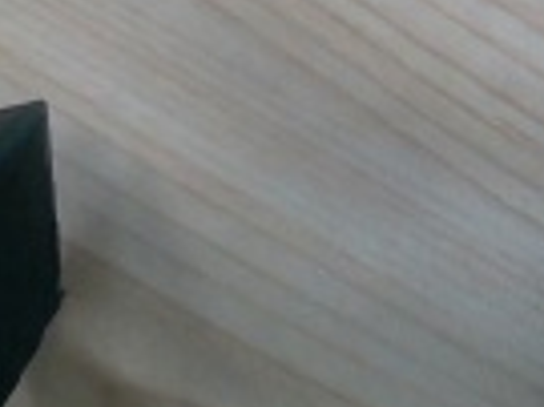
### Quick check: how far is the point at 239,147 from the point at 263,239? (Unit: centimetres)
Roughly 1.3cm in a straight line.

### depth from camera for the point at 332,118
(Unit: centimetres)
It's roughly 11.4cm from the lens.

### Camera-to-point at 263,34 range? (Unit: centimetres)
It's about 11.9cm away.

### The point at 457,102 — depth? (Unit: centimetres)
I'd estimate 11.5cm.

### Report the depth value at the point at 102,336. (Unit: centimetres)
It's roughly 10.3cm from the lens.

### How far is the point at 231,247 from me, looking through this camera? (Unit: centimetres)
It's roughly 10.7cm from the lens.

